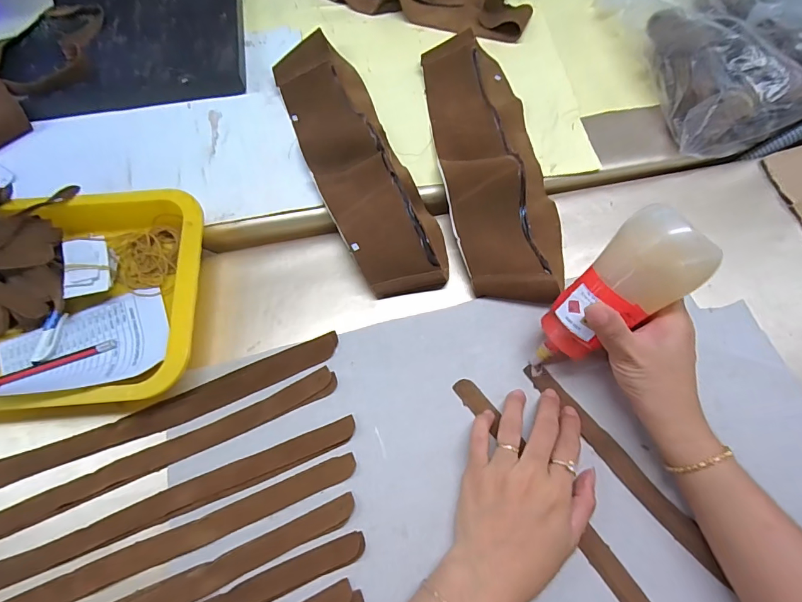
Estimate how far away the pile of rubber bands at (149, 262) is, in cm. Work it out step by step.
Opposite edges: (111, 245), (179, 245)
Actual size ≈ 6.7 cm
Size in pixels = 179 - 111 = 68 px
Focal length ≈ 420 px
Depth = focal length * actual size / size in pixels = 420 * 6.7 / 68 = 41.4 cm
